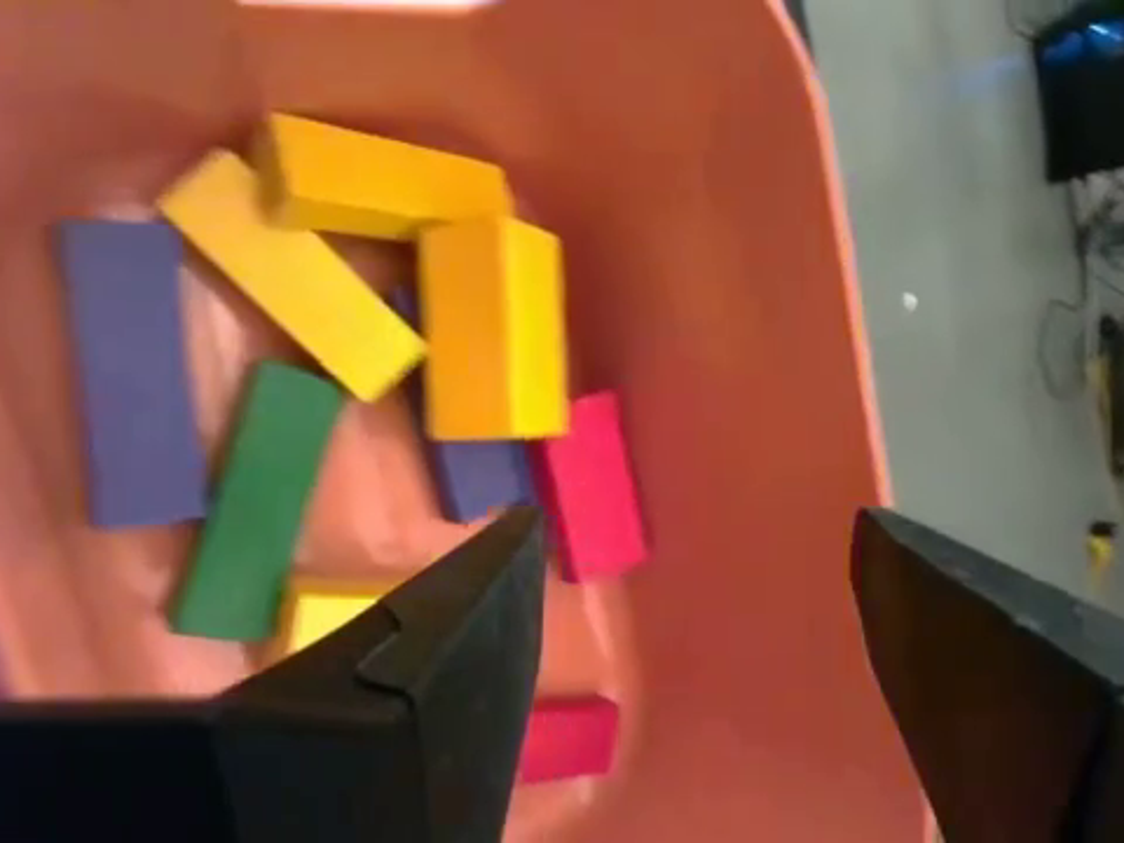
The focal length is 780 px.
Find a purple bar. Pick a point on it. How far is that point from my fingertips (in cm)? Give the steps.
Where the fingertips would meet: pixel (694, 560), depth ≈ 10.9 cm
Purple bar: pixel (127, 364), depth ≈ 19.4 cm
Forward = object depth - fingertip depth = 19.4 - 10.9 = 8.5 cm
Right of the fingertips ≈ -13.4 cm
Down from the fingertips ≈ -3.4 cm
Distance = √(forward² + right² + down²) = √(8.5² + (-13.4)² + (-3.4)²) = 16.2 cm
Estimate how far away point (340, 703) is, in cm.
5.9
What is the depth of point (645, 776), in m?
0.274
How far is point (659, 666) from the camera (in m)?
0.282
